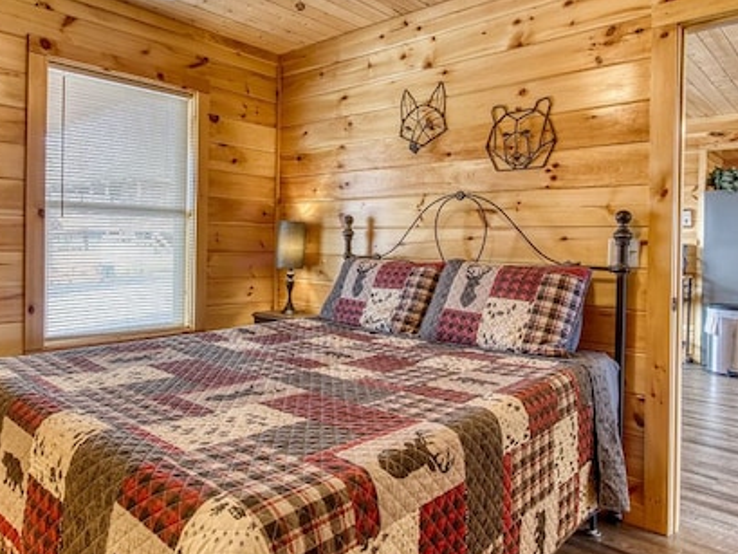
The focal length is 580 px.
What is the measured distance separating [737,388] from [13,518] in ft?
17.3

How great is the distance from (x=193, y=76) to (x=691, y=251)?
5.22 metres

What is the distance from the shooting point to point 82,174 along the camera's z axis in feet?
10.3

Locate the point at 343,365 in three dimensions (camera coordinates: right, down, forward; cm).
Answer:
(-10, 32, 217)

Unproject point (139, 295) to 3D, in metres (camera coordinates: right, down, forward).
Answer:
(-1.38, 0.11, 3.46)

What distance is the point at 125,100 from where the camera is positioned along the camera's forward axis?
3301 millimetres

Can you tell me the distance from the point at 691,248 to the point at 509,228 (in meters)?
4.05

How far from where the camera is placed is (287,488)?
1115mm

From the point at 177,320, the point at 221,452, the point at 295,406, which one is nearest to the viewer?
the point at 221,452

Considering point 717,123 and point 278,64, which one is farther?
point 717,123

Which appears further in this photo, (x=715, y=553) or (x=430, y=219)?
(x=430, y=219)

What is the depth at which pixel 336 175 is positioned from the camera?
12.5 feet

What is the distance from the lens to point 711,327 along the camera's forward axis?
5581 mm

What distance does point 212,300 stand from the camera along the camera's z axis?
150 inches

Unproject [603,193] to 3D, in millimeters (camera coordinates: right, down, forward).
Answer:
(1069, -384, 2675)

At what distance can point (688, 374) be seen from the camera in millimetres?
5507

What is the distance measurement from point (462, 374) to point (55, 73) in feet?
8.59

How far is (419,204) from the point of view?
3374 millimetres

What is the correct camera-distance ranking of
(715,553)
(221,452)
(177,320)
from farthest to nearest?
1. (177,320)
2. (715,553)
3. (221,452)

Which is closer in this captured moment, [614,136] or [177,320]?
[614,136]

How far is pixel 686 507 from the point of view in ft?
9.05

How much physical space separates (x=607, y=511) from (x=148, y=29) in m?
3.47

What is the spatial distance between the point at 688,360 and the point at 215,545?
6171 millimetres
